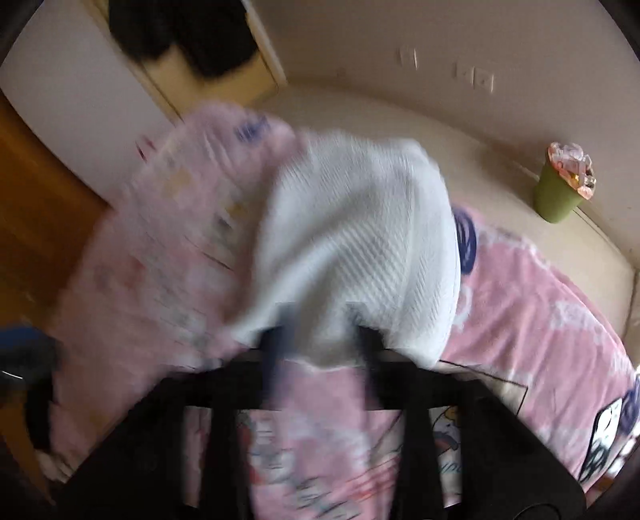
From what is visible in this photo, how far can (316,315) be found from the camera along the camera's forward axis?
0.284 metres

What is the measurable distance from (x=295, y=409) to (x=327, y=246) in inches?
9.41

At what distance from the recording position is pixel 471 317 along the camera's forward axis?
0.274m

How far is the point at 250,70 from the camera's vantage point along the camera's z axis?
155.7 cm

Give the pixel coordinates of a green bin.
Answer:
(560, 192)

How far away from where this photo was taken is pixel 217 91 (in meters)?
1.513

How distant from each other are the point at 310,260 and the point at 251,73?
6.556ft

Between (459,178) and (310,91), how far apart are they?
1346mm

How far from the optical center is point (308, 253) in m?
0.314

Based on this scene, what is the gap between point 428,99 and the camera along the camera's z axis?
104.0 centimetres

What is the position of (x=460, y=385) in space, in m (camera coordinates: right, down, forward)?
(0.045, 0.044, 0.061)

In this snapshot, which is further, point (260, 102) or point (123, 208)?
point (260, 102)

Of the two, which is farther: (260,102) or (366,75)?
(260,102)

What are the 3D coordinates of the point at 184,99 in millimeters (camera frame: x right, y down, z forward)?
(-1001, -1107, 1376)

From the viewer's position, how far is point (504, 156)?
0.897 meters

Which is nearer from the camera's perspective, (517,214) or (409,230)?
(409,230)

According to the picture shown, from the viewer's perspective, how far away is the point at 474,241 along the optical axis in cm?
31.5

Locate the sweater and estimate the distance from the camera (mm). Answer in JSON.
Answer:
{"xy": [352, 240], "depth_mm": 296}

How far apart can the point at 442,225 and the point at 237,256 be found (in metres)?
0.366
